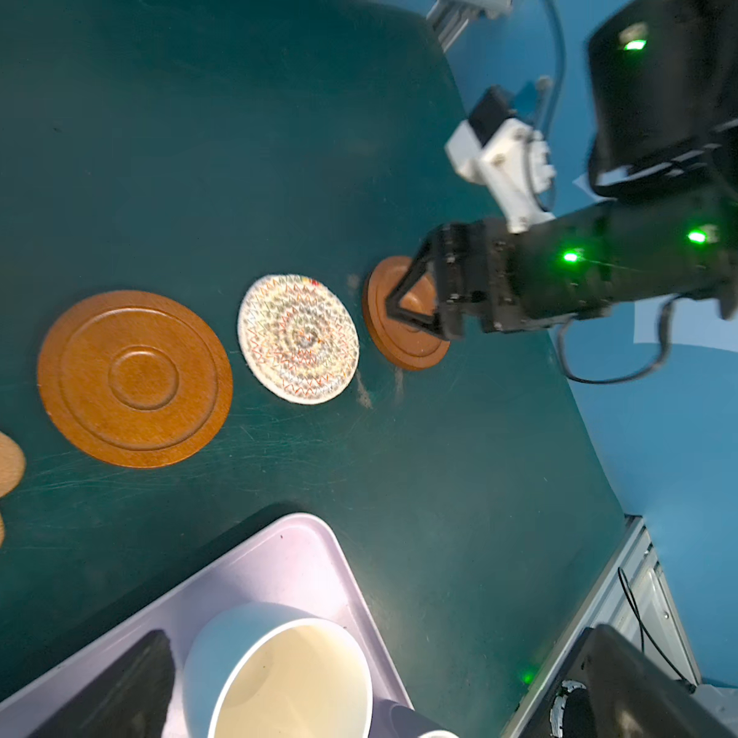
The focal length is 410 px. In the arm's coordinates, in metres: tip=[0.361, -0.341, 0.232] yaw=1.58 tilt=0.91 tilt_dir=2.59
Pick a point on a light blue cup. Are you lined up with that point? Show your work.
Light blue cup: pixel (274, 674)
Going straight down, the gripper lands at: (183, 570)
Error right in the image ≈ 0.060 m
Error up in the image ≈ -0.064 m
Image right, in the arm's axes = (cos(yaw), sin(yaw)) = (cos(1.58), sin(1.58)) = (-0.009, 1.000)
Image up, in the arm's axes = (-sin(yaw), cos(yaw)) = (-1.000, -0.009)
Move = error right × image right + error up × image up = 0.060 × (-0.009, 1.000) + (-0.064) × (-1.000, -0.009) = (0.063, 0.061) m
Target = tip + move = (0.361, -0.341) + (0.063, 0.061) = (0.424, -0.280) m
Length of the move = √(0.063² + 0.061²) = 0.088 m
Lined up (within 0.02 m)? 0.088 ≥ 0.02, so no
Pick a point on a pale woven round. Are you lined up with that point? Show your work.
Pale woven round: pixel (295, 326)
Going straight down, the gripper lands at: (183, 570)
Error right in the image ≈ 0.062 m
Error up in the image ≈ 0.169 m
Image right, in the arm's axes = (cos(yaw), sin(yaw)) = (cos(1.58), sin(1.58)) = (-0.009, 1.000)
Image up, in the arm's axes = (-sin(yaw), cos(yaw)) = (-1.000, -0.009)
Move = error right × image right + error up × image up = 0.062 × (-0.009, 1.000) + 0.169 × (-1.000, -0.009) = (-0.170, 0.060) m
Target = tip + move = (0.361, -0.341) + (-0.170, 0.060) = (0.191, -0.281) m
Length of the move = √((-0.170)² + 0.060²) = 0.180 m
Lined up (within 0.02 m)? 0.180 ≥ 0.02, so no
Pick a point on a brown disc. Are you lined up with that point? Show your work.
Brown disc: pixel (135, 370)
Going straight down, the gripper lands at: (183, 570)
Error right in the image ≈ -0.043 m
Error up in the image ≈ 0.115 m
Image right, in the arm's axes = (cos(yaw), sin(yaw)) = (cos(1.58), sin(1.58)) = (-0.009, 1.000)
Image up, in the arm's axes = (-sin(yaw), cos(yaw)) = (-1.000, -0.009)
Move = error right × image right + error up × image up = -0.043 × (-0.009, 1.000) + 0.115 × (-1.000, -0.009) = (-0.115, -0.044) m
Target = tip + move = (0.361, -0.341) + (-0.115, -0.044) = (0.246, -0.385) m
Length of the move = √((-0.115)² + (-0.044)²) = 0.123 m
Lined up (within 0.02 m)? 0.123 ≥ 0.02, so no
